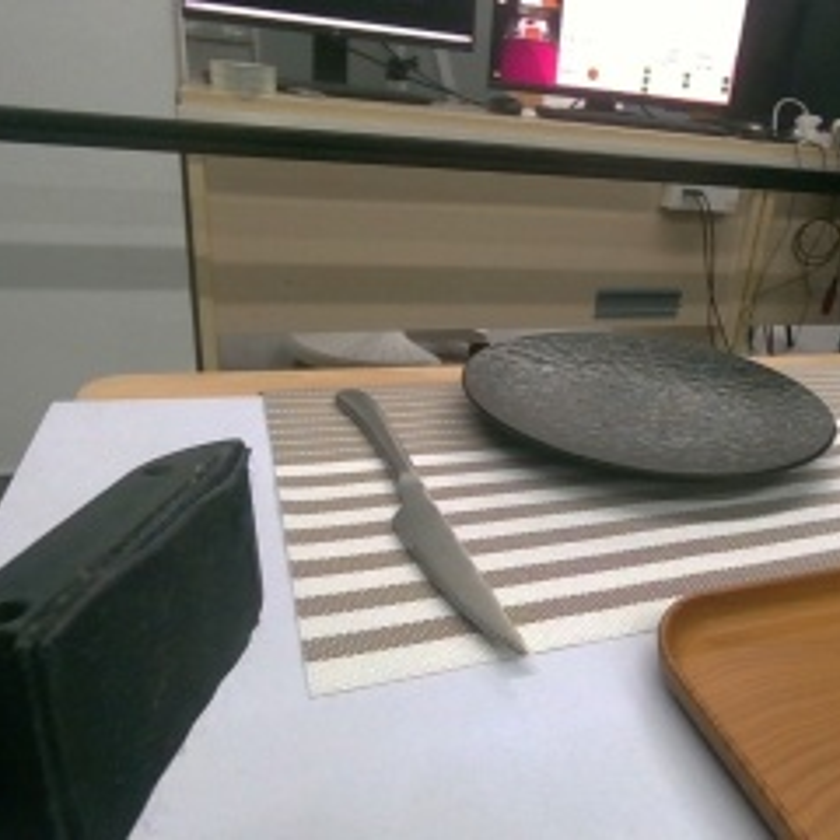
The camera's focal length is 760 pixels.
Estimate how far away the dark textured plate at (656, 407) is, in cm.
40.5
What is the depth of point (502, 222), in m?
1.506
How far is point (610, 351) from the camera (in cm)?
50.3
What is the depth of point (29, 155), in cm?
116.0
